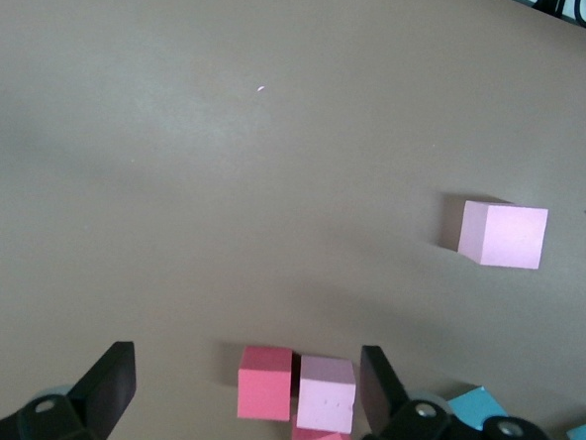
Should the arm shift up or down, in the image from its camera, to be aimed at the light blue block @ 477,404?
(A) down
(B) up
A
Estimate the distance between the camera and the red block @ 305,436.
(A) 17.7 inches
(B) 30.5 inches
A
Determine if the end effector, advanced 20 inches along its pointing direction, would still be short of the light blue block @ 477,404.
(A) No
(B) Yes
A
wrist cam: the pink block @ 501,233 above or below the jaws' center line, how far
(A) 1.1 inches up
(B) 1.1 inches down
A
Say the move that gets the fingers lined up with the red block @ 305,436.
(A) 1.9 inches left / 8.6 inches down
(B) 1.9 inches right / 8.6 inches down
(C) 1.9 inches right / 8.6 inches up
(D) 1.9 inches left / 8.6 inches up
B
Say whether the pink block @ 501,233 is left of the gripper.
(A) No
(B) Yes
A
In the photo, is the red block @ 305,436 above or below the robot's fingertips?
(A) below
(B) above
A
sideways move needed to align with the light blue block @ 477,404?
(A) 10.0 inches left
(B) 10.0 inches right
B
